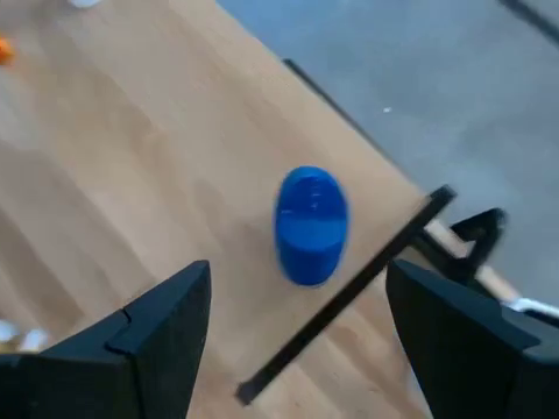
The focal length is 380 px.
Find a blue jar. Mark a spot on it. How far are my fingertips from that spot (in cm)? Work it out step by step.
Where the fingertips would meet: pixel (306, 273), depth ~ 10.9 cm
Blue jar: pixel (310, 224), depth ~ 19.9 cm
Ahead = object depth - fingertip depth = 19.9 - 10.9 = 9.0 cm
Right of the fingertips ~ 1.1 cm
Down from the fingertips ~ -1.1 cm
Straight-line distance = sqrt(ahead**2 + right**2 + down**2) = sqrt(9.0**2 + 1.1**2 + (-1.1)**2) = 9.1 cm
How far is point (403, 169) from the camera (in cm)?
135.8
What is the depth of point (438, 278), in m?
0.091
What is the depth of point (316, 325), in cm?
25.0
